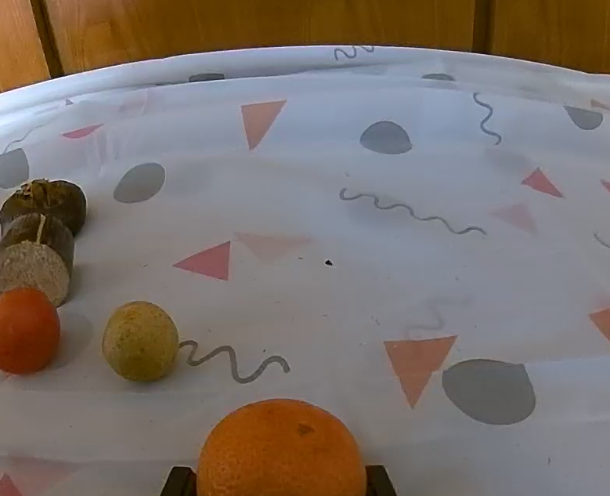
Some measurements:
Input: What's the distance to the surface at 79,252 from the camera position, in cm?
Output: 20.5 cm
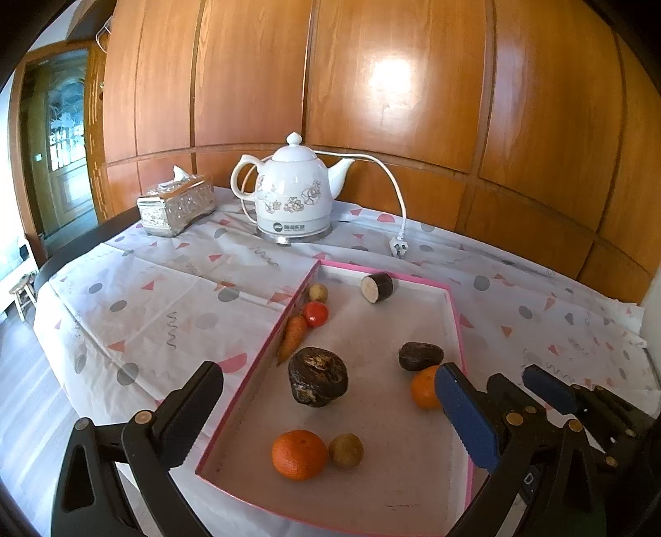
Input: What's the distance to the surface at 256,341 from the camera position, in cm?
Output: 26.0 cm
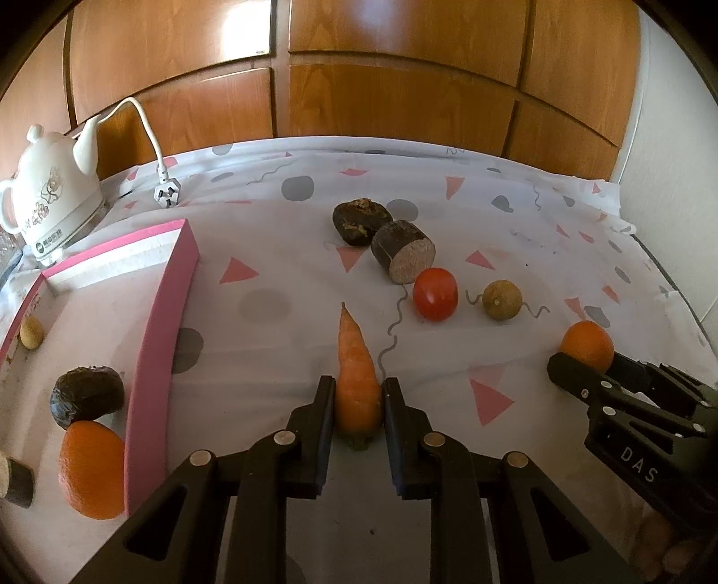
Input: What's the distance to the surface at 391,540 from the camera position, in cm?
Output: 7.6 cm
